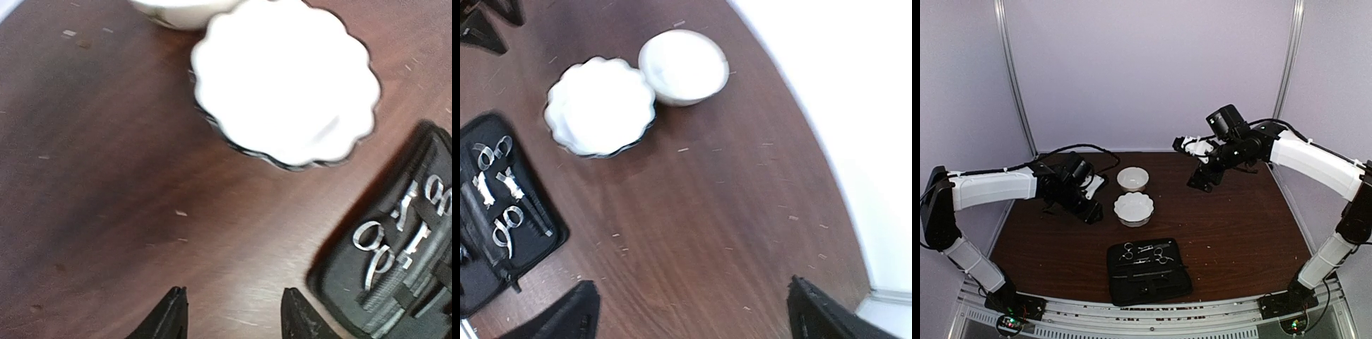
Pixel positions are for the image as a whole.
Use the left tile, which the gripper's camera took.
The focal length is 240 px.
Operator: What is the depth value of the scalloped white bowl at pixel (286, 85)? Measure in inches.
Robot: 5.9 in
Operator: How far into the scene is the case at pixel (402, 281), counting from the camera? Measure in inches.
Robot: 7.0 in
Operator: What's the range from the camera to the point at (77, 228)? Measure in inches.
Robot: 7.2 in
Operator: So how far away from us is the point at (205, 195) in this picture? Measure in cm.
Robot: 18.7 cm
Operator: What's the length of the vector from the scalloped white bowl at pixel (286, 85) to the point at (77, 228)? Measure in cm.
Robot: 21.1 cm
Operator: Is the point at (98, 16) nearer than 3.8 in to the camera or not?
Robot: no
